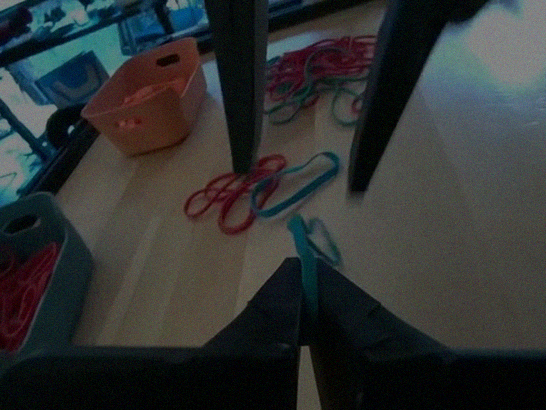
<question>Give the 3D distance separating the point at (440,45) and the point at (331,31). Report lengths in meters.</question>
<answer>0.160</answer>
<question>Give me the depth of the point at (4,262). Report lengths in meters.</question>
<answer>0.287</answer>
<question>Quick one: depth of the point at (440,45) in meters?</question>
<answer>0.358</answer>
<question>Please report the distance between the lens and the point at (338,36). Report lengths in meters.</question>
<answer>0.454</answer>
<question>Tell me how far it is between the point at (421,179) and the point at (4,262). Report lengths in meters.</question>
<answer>0.319</answer>
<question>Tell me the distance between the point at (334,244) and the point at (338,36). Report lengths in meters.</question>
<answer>0.328</answer>
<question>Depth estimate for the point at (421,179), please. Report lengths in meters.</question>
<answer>0.241</answer>
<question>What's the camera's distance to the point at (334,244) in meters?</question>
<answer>0.226</answer>
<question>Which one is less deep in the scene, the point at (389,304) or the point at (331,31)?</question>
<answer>point at (389,304)</answer>
